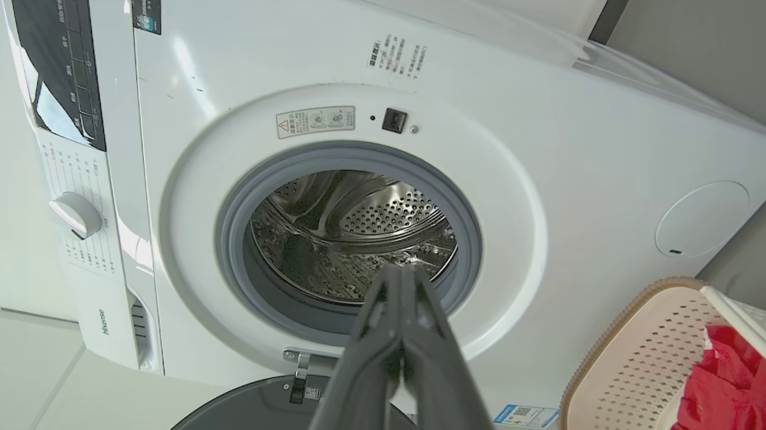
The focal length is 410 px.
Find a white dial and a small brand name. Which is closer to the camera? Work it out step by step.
White dial: pixel (76, 213), depth: about 45.8 cm
Small brand name: pixel (103, 322), depth: about 59.8 cm
Comparison: 45.8 < 59.8
Closer: white dial
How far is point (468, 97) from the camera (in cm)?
38.6
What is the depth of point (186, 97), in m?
0.382
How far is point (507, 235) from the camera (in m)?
0.514
